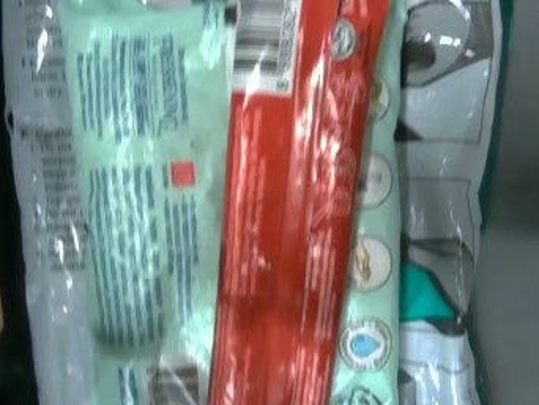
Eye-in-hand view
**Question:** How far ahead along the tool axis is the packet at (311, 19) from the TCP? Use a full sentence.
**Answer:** The axial distance from the jaws to the packet at (311, 19) is 37 mm.

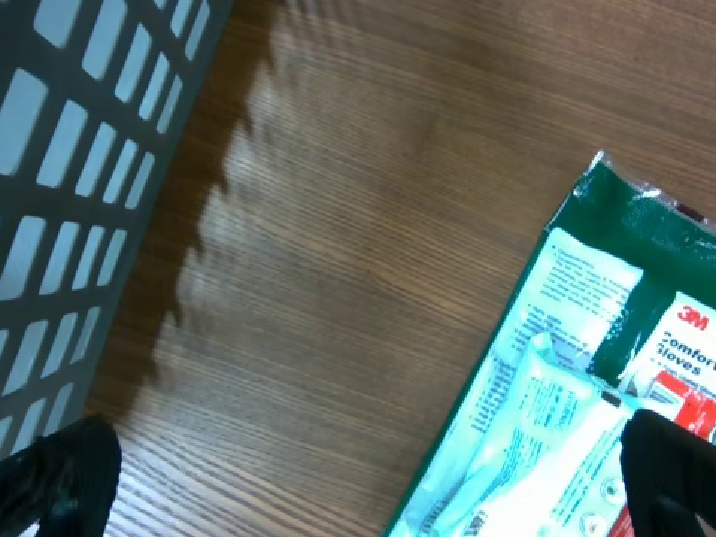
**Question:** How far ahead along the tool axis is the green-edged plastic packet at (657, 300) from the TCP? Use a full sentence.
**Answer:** The axial distance from the jaws to the green-edged plastic packet at (657, 300) is 150 mm.

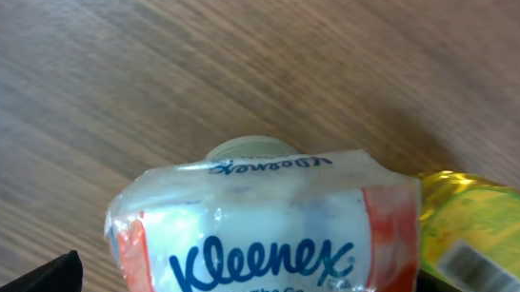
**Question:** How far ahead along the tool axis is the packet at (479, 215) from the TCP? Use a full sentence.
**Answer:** The axial distance from the jaws to the packet at (479, 215) is 36 mm.

